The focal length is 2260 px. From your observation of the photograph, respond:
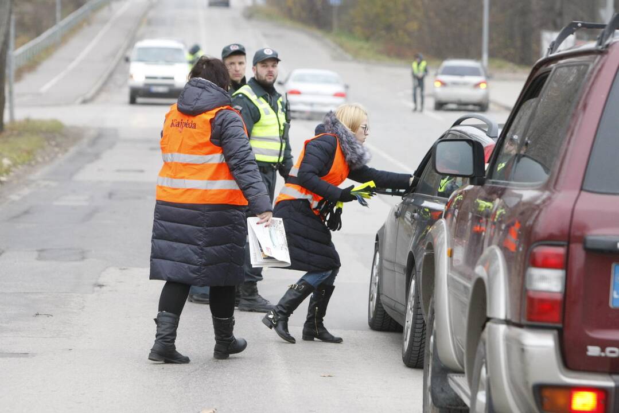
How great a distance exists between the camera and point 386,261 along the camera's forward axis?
16.7m

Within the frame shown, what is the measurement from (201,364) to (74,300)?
4123mm

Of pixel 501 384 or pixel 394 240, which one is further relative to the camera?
pixel 394 240

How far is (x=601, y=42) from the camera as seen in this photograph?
8125mm

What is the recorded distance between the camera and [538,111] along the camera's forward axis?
30.5 ft

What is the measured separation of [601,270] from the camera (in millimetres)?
7488

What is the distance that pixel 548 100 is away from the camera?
9023 millimetres

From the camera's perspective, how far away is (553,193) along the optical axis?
301 inches

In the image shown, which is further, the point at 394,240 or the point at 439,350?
the point at 394,240

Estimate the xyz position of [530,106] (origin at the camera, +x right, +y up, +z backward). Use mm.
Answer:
(964, 436, -9836)

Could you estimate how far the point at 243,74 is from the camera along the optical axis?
19.5m

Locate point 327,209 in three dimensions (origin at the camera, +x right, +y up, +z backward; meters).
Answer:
(0.13, -0.02, -16.09)

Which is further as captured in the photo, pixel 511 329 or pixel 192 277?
pixel 192 277

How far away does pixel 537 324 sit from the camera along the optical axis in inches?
296

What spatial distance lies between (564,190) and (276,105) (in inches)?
440

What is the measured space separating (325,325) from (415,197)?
246 centimetres

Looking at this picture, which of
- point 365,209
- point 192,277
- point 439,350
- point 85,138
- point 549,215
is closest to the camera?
point 549,215

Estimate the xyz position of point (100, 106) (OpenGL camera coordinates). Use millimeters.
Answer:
(-6741, 3231, -72937)

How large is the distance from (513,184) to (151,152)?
3775 cm

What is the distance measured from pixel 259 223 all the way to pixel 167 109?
53.1 m

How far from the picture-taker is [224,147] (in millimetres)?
14102

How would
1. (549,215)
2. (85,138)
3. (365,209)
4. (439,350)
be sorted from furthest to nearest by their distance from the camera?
(85,138) > (365,209) > (439,350) > (549,215)

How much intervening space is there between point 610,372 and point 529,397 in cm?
28
